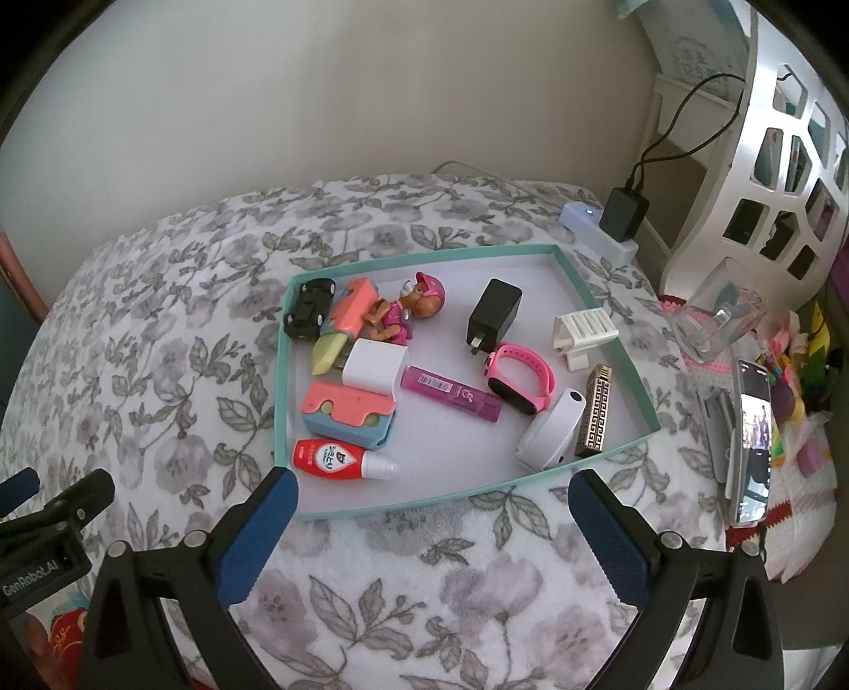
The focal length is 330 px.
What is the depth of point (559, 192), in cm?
46.3
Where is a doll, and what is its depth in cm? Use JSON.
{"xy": [409, 305], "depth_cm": 28.1}
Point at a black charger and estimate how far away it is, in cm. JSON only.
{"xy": [494, 313], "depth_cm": 25.9}
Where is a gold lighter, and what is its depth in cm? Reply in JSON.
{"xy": [596, 412], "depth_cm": 23.1}
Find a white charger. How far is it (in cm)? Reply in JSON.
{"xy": [374, 368], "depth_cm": 24.5}
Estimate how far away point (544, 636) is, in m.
0.162
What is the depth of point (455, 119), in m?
0.423
